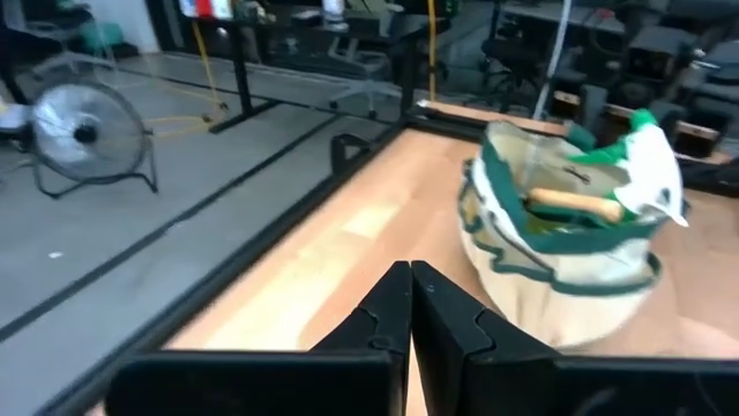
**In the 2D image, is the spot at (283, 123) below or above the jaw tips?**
In the 2D image, the spot at (283, 123) is above the jaw tips.

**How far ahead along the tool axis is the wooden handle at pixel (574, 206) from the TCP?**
That'd be 19.5 cm.

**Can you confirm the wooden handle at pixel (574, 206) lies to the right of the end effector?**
Yes

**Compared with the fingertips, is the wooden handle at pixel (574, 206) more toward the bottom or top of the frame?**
The wooden handle at pixel (574, 206) is nearer the top of the frame than the fingertips.

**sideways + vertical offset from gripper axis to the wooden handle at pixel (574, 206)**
Move 15.6 cm right and 4.5 cm down.

